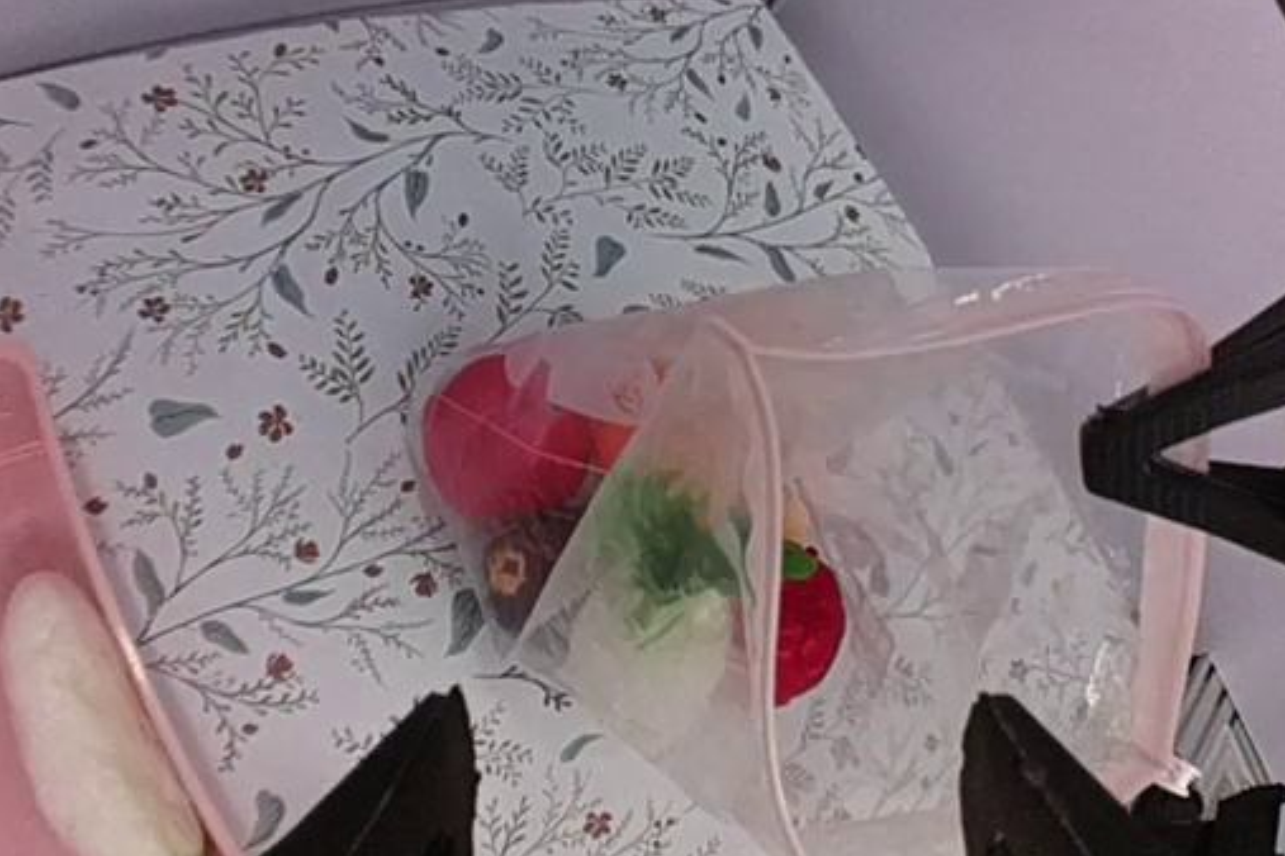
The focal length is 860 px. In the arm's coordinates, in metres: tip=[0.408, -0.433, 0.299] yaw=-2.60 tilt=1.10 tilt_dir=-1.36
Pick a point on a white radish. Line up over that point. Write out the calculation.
White radish: at (112, 801)
Spot straight below the gripper: (341, 745)
Offset right in the picture ≈ -0.089 m
Offset up in the picture ≈ -0.037 m
Picture right, in the arm's axes = (cos(yaw), sin(yaw)) = (cos(-2.60), sin(-2.60)) = (-0.857, -0.516)
Picture up, in the arm's axes = (-sin(yaw), cos(yaw)) = (0.516, -0.857)
Move = offset right × picture right + offset up × picture up = -0.089 × (-0.857, -0.516) + (-0.037) × (0.516, -0.857) = (0.057, 0.078) m
New position = tip + move = (0.408, -0.433) + (0.057, 0.078) = (0.465, -0.355) m
Distance to move = √(0.057² + 0.078²) = 0.097 m
Lined up already (within 0.02 m)? 0.097 ≥ 0.02, so no
